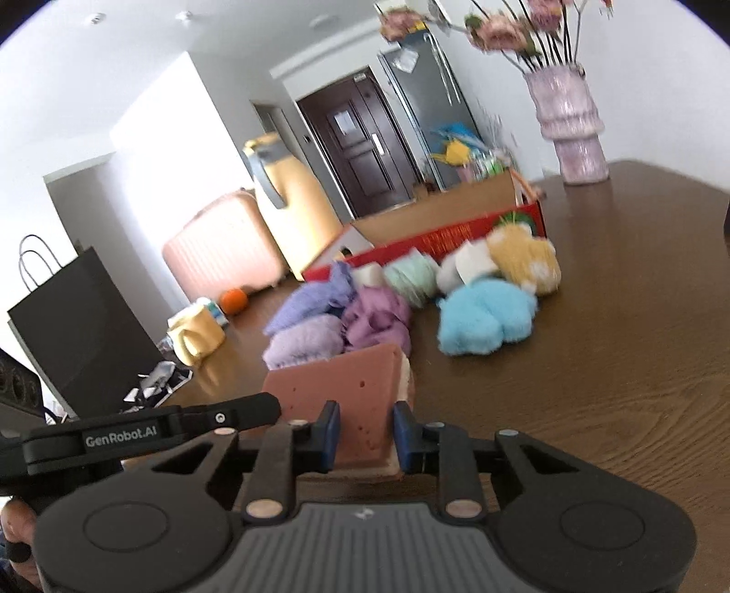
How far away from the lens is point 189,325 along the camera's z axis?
0.552 meters

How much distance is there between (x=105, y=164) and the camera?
2613 millimetres

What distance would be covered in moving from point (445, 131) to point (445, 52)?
80.4 centimetres

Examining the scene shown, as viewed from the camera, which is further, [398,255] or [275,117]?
[275,117]

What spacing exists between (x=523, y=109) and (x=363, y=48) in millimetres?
3645

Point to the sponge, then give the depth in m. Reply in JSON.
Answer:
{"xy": [347, 383], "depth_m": 0.157}

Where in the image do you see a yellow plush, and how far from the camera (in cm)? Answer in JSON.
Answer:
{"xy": [525, 260], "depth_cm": 27.9}

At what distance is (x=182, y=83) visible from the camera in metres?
2.134

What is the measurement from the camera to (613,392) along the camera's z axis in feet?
0.577

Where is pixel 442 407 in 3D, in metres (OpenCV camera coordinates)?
(0.057, 0.058, 0.244)

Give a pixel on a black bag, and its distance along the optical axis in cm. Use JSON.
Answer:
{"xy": [78, 329], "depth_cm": 48.5}

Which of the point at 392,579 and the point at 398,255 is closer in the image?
the point at 392,579

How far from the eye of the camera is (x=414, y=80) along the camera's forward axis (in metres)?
2.397

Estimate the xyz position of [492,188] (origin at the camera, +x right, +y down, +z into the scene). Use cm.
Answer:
(21.7, -24.3, 51.9)

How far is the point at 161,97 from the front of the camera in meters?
2.210

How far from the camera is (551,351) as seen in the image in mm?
236

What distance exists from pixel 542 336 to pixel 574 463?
0.211 meters

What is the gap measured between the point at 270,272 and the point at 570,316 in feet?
2.081

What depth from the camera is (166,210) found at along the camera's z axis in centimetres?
285.9

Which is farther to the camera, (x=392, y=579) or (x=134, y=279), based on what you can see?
(x=134, y=279)
